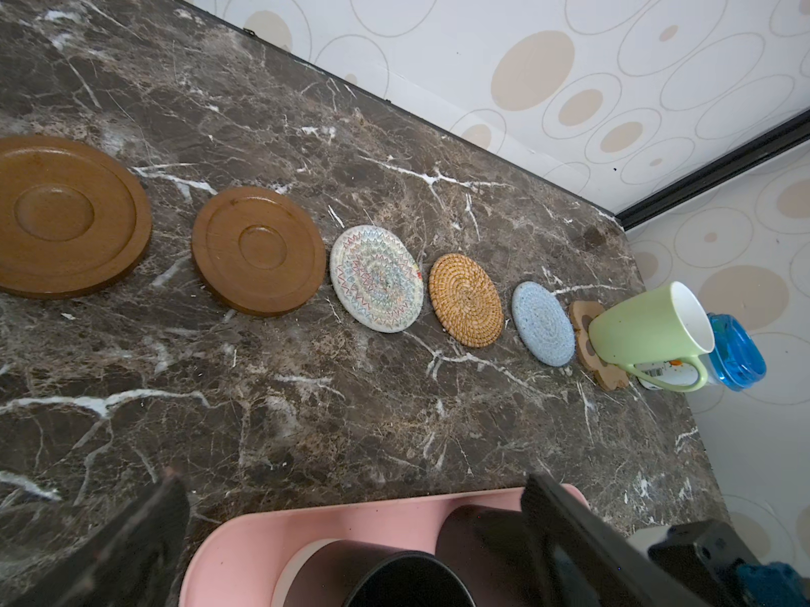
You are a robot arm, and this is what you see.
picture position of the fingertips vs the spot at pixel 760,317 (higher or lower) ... lower
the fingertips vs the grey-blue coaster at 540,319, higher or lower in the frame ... lower
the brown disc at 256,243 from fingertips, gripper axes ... 7.9 centimeters left / 0.3 centimeters up / 21.6 centimeters forward
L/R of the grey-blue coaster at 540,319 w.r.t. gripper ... right
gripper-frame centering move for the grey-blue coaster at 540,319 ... 24.1 centimeters right / 12.3 centimeters down
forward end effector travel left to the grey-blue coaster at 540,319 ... 31.7 centimeters
